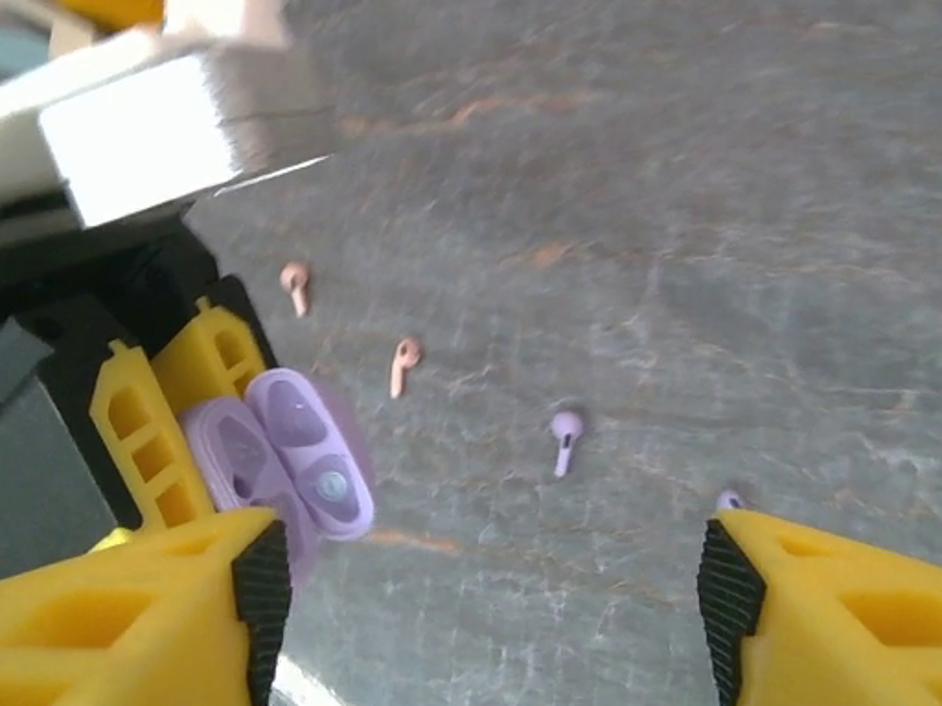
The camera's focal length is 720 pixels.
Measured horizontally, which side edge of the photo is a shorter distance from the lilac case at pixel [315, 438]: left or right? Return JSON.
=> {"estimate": "left"}
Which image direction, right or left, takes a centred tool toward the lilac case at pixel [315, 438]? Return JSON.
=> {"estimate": "left"}
